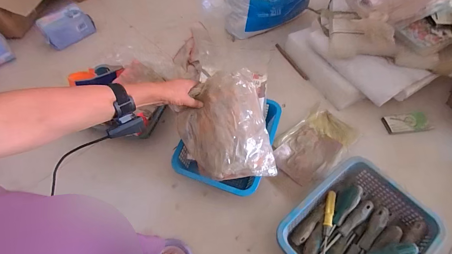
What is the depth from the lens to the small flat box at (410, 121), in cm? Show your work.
Opposite edges: (384, 125), (428, 119)
Actual size across the view ~ 12.9 cm
Apparent size = sqrt((428 - 384)**2 + (125 - 119)**2) = 44 px
Focal length ~ 240 px
Depth = focal length * actual size / apparent size = 240 * 12.9 / 44 = 70.4 cm
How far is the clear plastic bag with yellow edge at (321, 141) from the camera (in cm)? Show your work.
Opposite edges: (339, 119), (285, 173)
Actual size across the view ~ 20.8 cm
Apparent size = sqrt((339 - 285)**2 + (173 - 119)**2) = 76 px
Depth = focal length * actual size / apparent size = 240 * 20.8 / 76 = 65.7 cm
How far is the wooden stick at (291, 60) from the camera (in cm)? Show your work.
Opposite edges: (275, 44), (307, 80)
Actual size across the view ~ 16.8 cm
Apparent size = sqrt((307 - 275)**2 + (80 - 44)**2) = 48 px
Depth = focal length * actual size / apparent size = 240 * 16.8 / 48 = 84.0 cm
